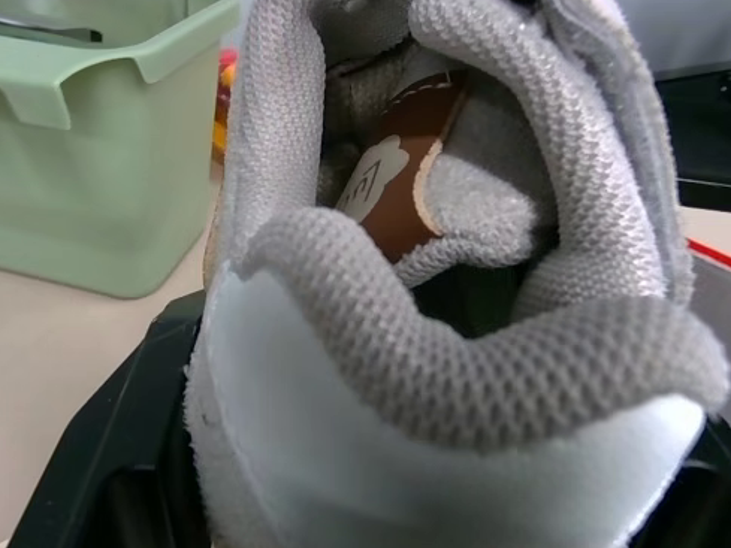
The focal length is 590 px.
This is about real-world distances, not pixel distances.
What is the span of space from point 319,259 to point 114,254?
0.26 meters

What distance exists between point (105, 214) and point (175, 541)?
0.776ft

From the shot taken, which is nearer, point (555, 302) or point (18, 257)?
point (555, 302)

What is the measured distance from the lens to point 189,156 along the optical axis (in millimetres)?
322

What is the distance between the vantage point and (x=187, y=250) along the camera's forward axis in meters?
0.35

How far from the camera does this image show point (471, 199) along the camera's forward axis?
0.07 metres

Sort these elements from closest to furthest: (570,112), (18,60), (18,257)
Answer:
1. (570,112)
2. (18,60)
3. (18,257)

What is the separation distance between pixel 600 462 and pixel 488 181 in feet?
0.10

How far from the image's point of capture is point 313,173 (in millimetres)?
74

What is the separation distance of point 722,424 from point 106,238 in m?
0.27

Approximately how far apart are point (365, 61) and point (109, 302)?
27.1cm

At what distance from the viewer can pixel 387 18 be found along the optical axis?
0.08m

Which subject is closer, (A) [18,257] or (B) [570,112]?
(B) [570,112]

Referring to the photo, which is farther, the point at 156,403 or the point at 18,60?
the point at 18,60

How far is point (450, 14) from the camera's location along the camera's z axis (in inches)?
2.51

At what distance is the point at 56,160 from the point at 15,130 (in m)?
0.02

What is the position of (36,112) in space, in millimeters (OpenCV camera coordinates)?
(-128, -63, 218)

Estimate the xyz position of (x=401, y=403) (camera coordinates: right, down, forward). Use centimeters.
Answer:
(0.3, 1.2, 5.6)

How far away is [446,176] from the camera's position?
0.220 feet

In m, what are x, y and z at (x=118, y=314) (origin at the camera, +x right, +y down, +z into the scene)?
(-0.132, 0.022, 0.306)

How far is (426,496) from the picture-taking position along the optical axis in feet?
0.19

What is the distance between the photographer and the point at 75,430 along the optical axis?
2.36 inches

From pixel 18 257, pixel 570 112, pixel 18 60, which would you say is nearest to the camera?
pixel 570 112
